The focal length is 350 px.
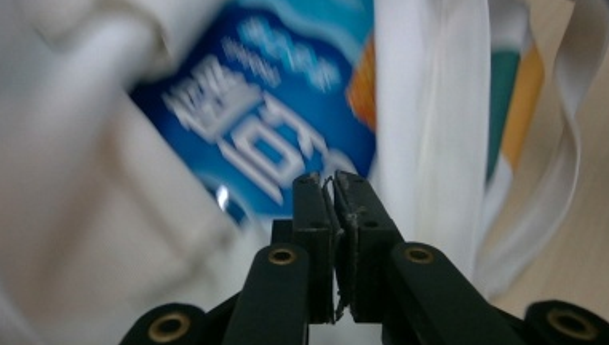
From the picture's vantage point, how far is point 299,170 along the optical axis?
15.0 centimetres

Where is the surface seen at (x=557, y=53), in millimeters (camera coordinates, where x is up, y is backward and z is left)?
(106, -308, -224)

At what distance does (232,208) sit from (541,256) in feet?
0.633

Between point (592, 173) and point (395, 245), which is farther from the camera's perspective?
point (592, 173)

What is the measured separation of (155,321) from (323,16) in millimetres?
161

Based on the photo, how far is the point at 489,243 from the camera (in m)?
0.210

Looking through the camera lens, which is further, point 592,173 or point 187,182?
point 592,173

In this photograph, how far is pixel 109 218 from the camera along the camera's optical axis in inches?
5.58

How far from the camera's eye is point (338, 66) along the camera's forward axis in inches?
6.48

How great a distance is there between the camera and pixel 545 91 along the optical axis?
28.5 cm

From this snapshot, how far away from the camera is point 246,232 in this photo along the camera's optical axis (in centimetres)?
14.2

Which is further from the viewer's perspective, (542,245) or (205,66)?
(542,245)

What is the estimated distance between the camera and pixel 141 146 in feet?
0.482

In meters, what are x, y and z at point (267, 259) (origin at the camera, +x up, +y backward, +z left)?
(-0.018, -0.070, 0.007)

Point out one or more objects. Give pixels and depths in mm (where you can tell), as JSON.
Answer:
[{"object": "blue package", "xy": [266, 128], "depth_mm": 154}, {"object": "white strap", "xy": [429, 104]}]

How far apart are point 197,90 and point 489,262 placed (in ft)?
0.630

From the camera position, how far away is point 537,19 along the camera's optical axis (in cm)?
33.3

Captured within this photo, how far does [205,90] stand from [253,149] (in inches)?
1.49
